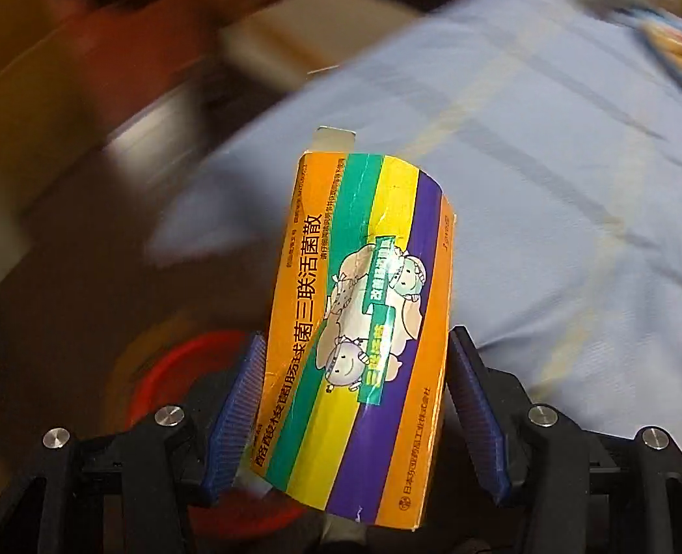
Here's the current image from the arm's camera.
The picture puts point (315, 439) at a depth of 9.2 centimeters.
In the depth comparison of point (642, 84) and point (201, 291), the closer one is point (642, 84).
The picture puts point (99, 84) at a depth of 169.0 centimeters.
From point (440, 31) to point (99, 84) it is 209.2 centimeters.
